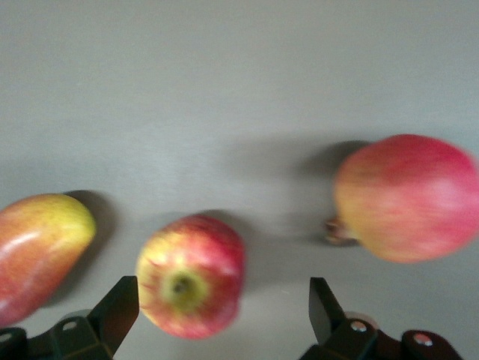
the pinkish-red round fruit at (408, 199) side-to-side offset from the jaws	9.3 centimeters right
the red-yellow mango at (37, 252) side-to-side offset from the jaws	12.3 centimeters left
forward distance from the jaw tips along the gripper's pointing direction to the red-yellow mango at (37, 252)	2.4 centimeters
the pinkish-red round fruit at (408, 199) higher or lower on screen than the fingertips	higher
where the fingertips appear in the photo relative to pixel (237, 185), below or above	below
